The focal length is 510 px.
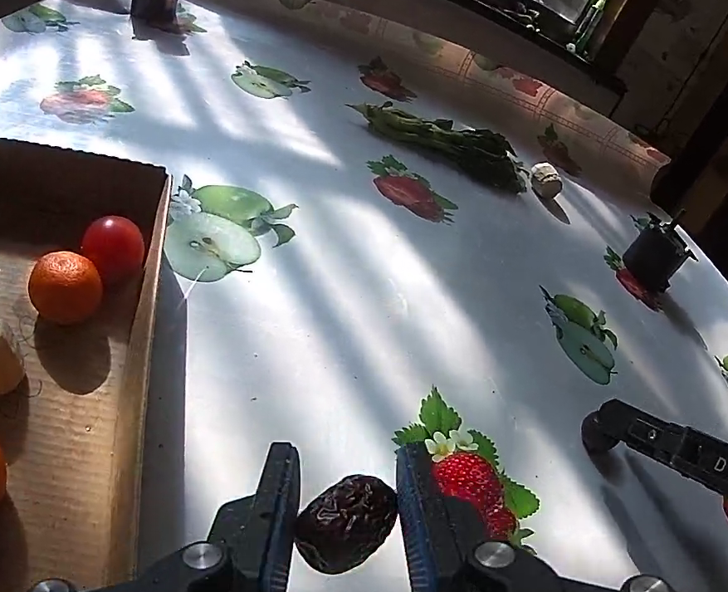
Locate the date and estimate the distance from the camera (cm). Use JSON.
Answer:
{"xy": [348, 521], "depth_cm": 10.5}

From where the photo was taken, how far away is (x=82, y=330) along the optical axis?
0.193 meters

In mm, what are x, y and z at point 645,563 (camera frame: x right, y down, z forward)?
(157, 145, 222)

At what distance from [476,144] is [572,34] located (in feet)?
3.740

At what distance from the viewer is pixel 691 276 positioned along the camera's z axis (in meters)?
0.562

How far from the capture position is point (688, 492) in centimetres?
27.8

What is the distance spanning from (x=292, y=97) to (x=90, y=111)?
199 mm

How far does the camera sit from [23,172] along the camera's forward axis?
0.697 ft

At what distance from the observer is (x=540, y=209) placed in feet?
1.638

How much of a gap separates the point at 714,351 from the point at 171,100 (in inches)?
23.16

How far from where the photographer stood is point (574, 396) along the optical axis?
0.300 m

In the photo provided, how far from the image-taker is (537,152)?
0.642 m

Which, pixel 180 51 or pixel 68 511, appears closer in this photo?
pixel 68 511

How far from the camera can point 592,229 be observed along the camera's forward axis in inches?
20.83

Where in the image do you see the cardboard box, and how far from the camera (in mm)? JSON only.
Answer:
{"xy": [136, 362], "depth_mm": 168}

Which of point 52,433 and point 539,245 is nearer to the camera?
point 52,433

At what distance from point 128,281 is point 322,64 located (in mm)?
443

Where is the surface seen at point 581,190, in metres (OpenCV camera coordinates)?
(0.286, -0.141, 0.619)

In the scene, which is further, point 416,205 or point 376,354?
point 416,205
